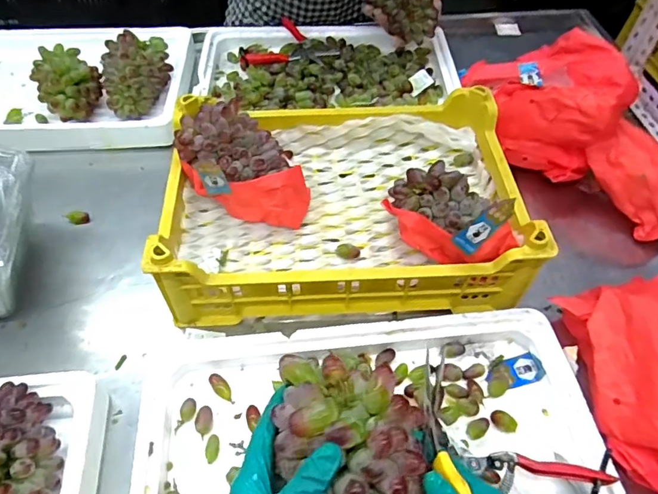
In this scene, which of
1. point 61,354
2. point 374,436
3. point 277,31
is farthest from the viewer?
point 277,31

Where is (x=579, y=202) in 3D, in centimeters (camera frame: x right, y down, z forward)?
(41.6, -7.4, 79.5)

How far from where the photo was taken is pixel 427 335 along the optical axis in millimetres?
565

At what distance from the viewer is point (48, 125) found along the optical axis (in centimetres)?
84.0

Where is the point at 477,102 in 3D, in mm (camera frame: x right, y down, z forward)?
(223, -218, 717)

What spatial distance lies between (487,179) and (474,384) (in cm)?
31.1

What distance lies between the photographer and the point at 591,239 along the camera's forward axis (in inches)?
30.58

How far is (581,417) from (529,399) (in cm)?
5.4

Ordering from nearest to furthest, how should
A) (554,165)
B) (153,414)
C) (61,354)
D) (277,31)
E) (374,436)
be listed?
(374,436), (153,414), (61,354), (554,165), (277,31)

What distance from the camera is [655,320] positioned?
1.632 feet

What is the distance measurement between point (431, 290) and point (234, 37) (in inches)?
29.04

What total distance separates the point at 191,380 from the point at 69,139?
0.526m

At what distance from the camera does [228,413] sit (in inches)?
21.06

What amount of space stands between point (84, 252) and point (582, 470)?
0.688 meters

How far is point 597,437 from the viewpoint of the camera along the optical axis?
0.498 m

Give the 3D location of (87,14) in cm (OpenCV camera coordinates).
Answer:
(-75.4, -72.7, 145.7)

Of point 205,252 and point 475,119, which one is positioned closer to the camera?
point 205,252

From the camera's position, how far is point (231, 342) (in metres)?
0.578

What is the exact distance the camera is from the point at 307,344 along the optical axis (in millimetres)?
561

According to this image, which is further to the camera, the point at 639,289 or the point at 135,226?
the point at 135,226

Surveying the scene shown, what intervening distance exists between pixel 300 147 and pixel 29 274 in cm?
44.1

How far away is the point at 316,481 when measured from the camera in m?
0.262
